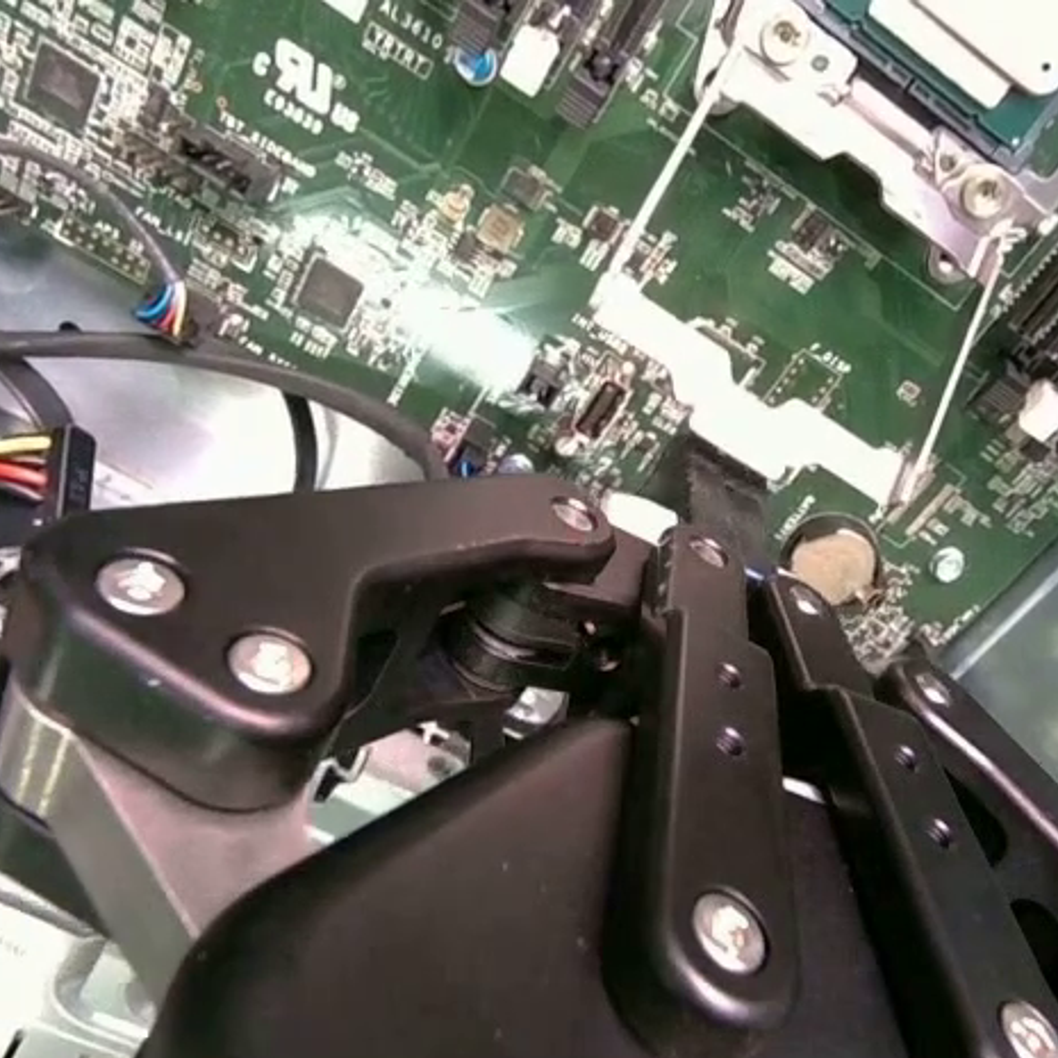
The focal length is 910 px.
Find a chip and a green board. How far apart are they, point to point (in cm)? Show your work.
Chip: at (60, 89), depth ≈ 16.6 cm
Green board: at (399, 153), depth ≈ 17.1 cm
Offset in the image plane ≈ 6.3 cm
Depth offset = 17.1 - 16.6 = 0.5 cm
Distance = √(offset in the image plane² + depth offset²) = √(6.3² + 0.5²) = 6.3 cm
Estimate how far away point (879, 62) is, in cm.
15.6
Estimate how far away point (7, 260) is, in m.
0.195
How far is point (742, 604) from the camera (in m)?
0.123
